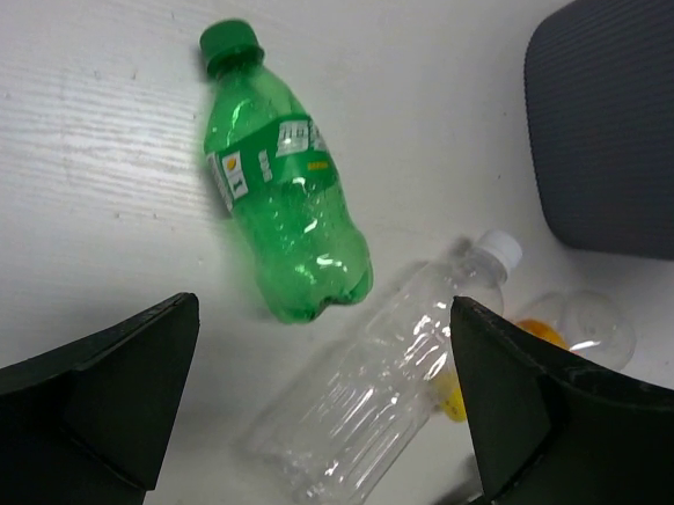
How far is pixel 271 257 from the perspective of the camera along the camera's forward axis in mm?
224

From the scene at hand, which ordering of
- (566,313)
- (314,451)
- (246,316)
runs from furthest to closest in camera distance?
1. (566,313)
2. (314,451)
3. (246,316)

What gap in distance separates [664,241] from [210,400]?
0.987 ft

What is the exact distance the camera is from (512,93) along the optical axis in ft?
1.13

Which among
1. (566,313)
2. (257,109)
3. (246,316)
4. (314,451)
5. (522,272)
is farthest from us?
(522,272)

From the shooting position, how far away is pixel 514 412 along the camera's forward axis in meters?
0.09

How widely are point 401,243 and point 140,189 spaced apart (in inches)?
6.57

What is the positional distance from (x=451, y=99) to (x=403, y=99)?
0.131 ft

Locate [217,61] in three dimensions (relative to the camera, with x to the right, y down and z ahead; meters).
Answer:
(-0.062, -0.098, 0.234)

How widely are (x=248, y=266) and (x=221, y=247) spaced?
0.064 feet

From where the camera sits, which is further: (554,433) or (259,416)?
(259,416)

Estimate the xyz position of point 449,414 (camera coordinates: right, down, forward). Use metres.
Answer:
(0.077, 0.111, 0.310)

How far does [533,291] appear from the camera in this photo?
1.199ft

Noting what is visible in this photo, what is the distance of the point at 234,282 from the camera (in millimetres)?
267

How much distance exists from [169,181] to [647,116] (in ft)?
0.92

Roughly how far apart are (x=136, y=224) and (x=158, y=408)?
0.492 feet

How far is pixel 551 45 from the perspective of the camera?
321 mm

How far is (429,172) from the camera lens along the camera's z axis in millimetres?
319

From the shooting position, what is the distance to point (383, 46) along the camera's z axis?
11.76 inches

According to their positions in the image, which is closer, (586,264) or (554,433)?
(554,433)

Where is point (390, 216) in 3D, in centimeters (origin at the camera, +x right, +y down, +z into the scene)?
(3.6, -2.5, 30.8)

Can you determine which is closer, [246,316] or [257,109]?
[257,109]

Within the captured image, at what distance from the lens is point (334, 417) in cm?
29.7
